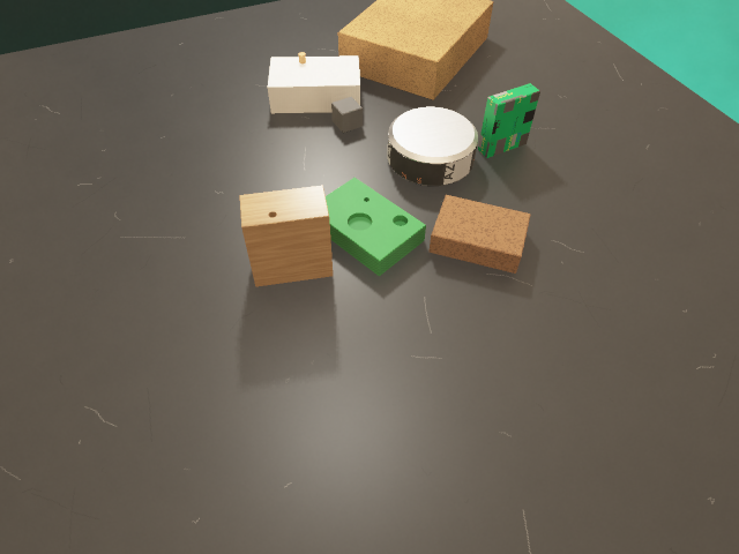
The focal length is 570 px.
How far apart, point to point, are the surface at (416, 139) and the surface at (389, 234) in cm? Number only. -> 11
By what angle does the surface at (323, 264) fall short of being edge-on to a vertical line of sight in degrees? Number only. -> 0
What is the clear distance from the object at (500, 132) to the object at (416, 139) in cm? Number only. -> 1
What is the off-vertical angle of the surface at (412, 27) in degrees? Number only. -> 90
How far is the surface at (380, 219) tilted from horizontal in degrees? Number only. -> 0
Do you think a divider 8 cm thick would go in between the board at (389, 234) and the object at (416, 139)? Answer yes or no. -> No.
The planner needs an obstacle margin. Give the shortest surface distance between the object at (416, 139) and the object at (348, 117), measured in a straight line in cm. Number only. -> 4
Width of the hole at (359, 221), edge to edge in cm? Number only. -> 2
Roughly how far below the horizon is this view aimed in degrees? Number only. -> 51
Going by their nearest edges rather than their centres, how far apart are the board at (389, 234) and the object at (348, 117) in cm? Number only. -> 9
